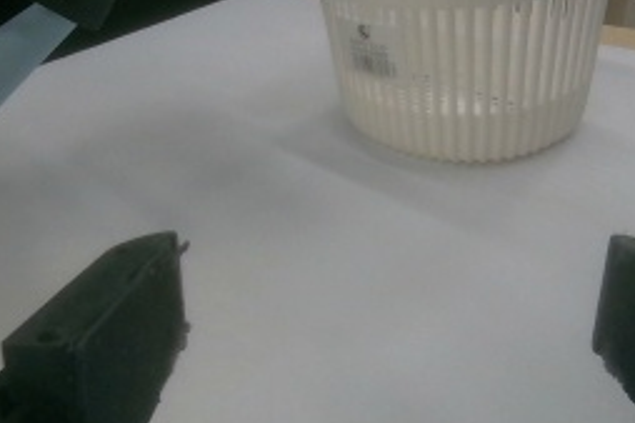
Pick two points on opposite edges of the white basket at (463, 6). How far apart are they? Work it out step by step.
Real size ~ 13.4 cm
Edges: (331, 43), (596, 43)
Size in pixels = 596 - 331 = 265 px
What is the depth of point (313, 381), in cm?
19.4
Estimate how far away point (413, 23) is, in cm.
25.0
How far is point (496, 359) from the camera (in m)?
0.192
